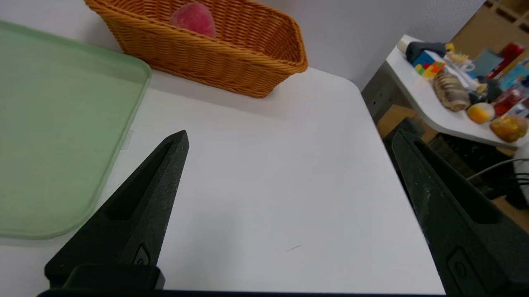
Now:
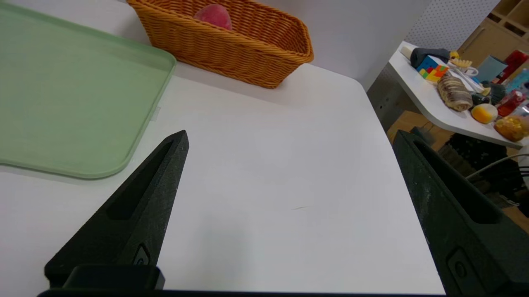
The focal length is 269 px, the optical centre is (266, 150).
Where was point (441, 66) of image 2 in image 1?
[438, 62]
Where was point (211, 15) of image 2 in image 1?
[190, 16]
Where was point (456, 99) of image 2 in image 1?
[453, 99]
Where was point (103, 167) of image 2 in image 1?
[63, 218]
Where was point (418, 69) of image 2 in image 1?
[414, 64]
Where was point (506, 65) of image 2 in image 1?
[502, 59]
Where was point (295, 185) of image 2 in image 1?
[289, 218]
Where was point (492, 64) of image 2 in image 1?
[488, 58]
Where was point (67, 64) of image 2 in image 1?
[17, 82]
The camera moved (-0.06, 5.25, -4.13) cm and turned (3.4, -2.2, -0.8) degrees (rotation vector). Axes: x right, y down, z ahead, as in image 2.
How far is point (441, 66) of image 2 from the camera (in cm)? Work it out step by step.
In image 1: (438, 62)
Lens distortion: small
Without the rotation = (438, 62) rotated by (-3.4, 2.2, 0.8) degrees = (451, 80)
Disparity in y = 80 - 66 = 14 px
Pixels from centre = 80 - 150 = -70 px
Depth = (focal length * move down - pixels from centre * move ahead) / disparity = (269 * 5.25 - (-70) * (-4.13)) / 14 = (1412.25 - 289.1) / 14 = 1123.15 / 14 = 80.2 cm
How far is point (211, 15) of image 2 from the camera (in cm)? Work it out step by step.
In image 1: (190, 16)
Lens distortion: small
Without the rotation = (190, 16) rotated by (-3.4, 2.2, 0.8) degrees = (205, 36)
Disparity in y = 36 - 15 = 21 px
Pixels from centre = 36 - 150 = -114 px
Depth = (focal length * move down - pixels from centre * move ahead) / disparity = (269 * 5.25 - (-114) * (-4.13)) / 21 = (1412.25 - 470.82) / 21 = 941.43 / 21 = 44.8 cm
